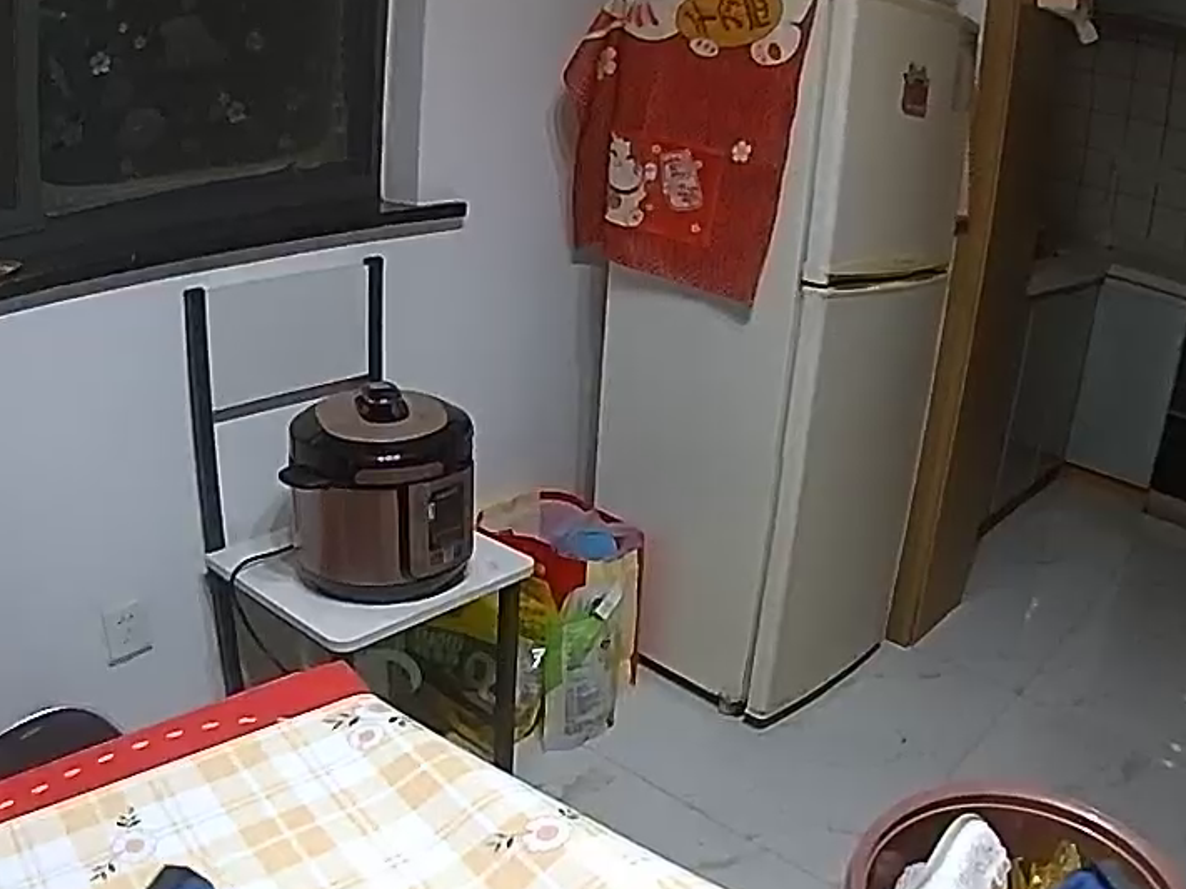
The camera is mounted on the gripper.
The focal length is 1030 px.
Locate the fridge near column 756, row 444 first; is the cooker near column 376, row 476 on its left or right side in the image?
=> left
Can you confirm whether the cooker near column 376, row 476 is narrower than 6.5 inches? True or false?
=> false
